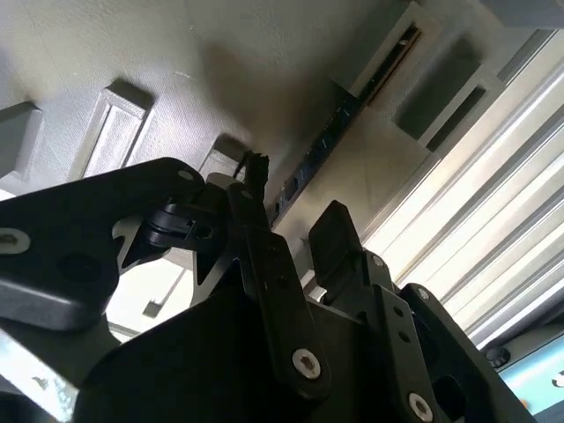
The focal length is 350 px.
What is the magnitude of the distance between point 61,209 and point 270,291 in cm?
4.9

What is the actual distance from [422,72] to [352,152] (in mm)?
47

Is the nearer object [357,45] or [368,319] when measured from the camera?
[368,319]

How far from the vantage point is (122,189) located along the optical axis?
0.292ft

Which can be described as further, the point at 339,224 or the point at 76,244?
the point at 339,224

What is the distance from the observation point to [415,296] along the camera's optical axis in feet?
0.36

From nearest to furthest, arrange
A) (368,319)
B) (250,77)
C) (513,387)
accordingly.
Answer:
(368,319) < (250,77) < (513,387)

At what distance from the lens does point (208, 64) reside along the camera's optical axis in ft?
0.46

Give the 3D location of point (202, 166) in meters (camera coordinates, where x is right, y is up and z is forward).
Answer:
(-0.035, 0.020, 0.157)

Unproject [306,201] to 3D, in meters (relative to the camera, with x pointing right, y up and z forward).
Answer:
(0.011, 0.004, 0.154)

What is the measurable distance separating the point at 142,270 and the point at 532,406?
0.899ft

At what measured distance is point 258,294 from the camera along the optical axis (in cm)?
7.4

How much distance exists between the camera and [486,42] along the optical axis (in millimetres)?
146

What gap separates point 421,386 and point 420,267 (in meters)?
0.15

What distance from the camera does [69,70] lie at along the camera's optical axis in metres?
0.14

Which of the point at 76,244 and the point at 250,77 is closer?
the point at 76,244

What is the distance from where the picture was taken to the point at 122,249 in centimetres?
9.3

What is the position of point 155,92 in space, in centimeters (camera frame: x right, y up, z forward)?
(-5.2, 4.9, 14.4)

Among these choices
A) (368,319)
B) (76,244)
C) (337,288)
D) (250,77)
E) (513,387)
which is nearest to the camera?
(76,244)

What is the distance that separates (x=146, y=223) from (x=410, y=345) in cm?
7.7

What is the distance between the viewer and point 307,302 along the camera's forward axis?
0.259 feet

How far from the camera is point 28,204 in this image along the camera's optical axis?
73 mm
